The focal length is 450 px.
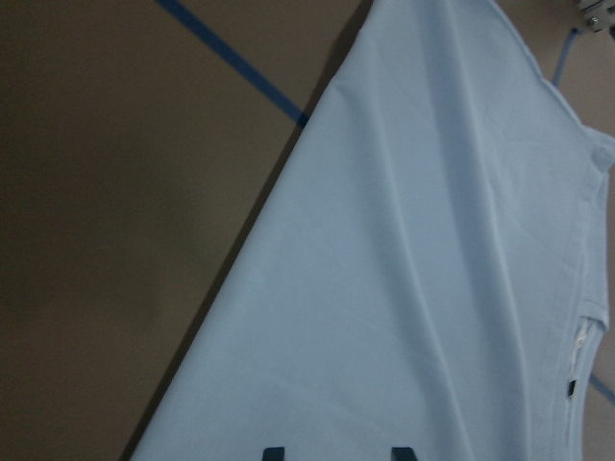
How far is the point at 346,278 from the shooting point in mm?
283

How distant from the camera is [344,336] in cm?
27.7

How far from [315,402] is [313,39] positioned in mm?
230

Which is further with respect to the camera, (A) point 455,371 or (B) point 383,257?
(A) point 455,371

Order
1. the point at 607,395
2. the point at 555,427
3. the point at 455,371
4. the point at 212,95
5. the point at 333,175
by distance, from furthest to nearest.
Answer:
1. the point at 607,395
2. the point at 555,427
3. the point at 455,371
4. the point at 333,175
5. the point at 212,95

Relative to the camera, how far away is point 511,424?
346 millimetres

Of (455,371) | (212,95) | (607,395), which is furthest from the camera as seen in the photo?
(607,395)

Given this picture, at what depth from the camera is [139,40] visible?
0.23m

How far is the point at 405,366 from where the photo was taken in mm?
300

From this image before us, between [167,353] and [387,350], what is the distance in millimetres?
143

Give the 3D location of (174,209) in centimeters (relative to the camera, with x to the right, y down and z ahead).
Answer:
(-6.9, -1.2, 23.2)

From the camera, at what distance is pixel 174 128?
0.24m

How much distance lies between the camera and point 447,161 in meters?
0.35

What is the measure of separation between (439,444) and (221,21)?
1.008 ft

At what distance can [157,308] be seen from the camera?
221 mm

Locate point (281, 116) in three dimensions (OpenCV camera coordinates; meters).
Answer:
(-0.016, -0.071, 0.274)

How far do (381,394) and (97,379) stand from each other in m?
0.17

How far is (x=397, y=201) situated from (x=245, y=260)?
0.411 ft

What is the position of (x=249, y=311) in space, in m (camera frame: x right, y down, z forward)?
(-0.032, 0.043, 0.245)

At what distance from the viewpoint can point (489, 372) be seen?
0.34 meters

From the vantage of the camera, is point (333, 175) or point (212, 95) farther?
point (333, 175)

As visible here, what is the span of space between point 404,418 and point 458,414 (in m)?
0.05

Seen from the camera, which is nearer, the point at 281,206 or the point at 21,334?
the point at 21,334
